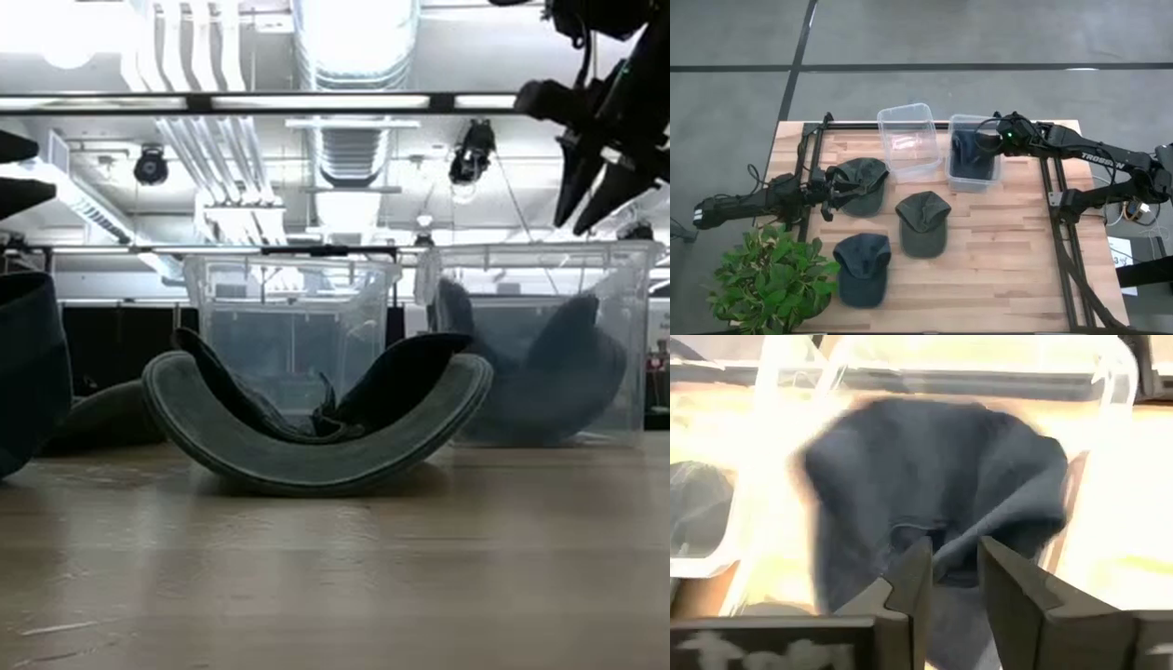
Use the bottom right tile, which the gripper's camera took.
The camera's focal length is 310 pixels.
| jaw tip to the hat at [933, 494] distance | 125 mm |
